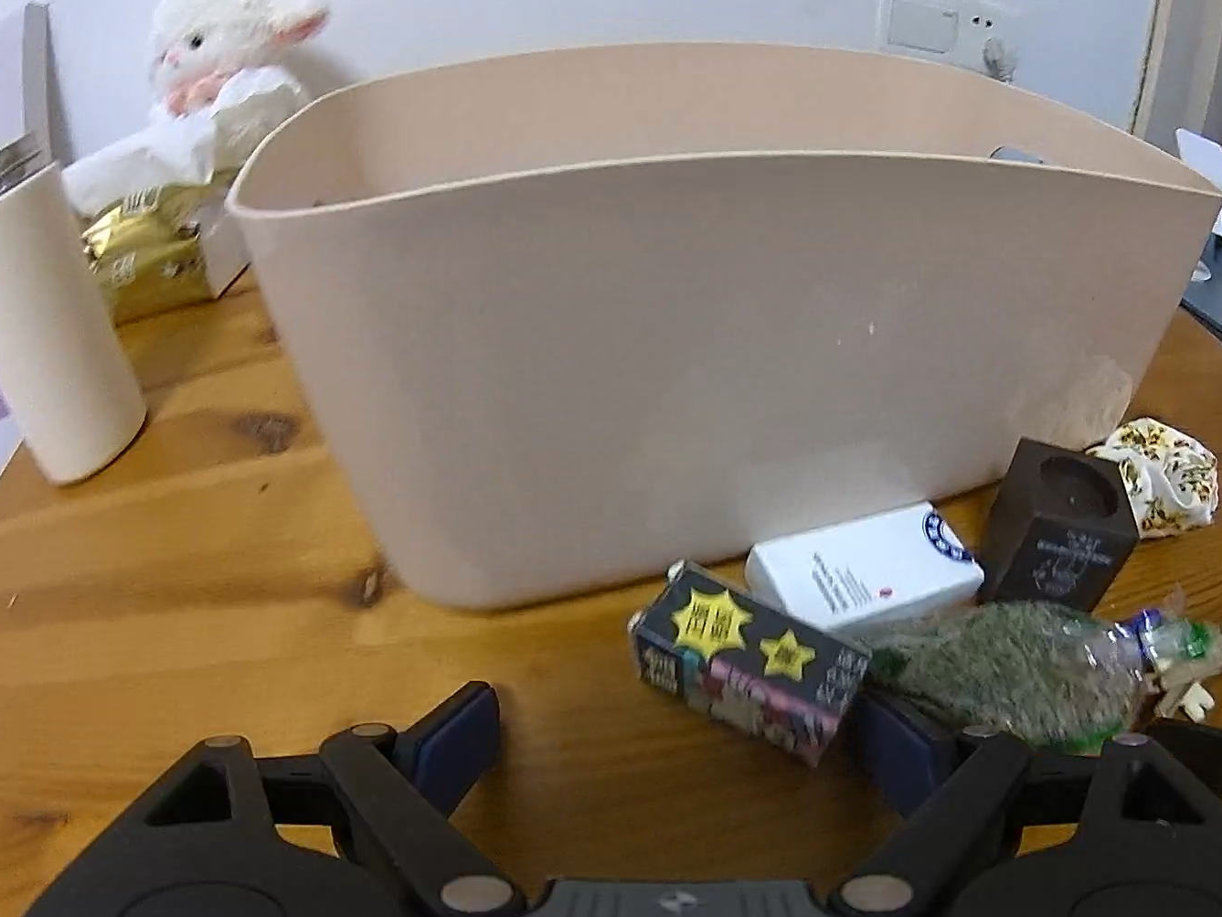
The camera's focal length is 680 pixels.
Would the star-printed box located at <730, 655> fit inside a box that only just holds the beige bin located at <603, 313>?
Yes.

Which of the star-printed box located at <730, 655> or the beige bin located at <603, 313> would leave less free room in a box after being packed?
The beige bin.

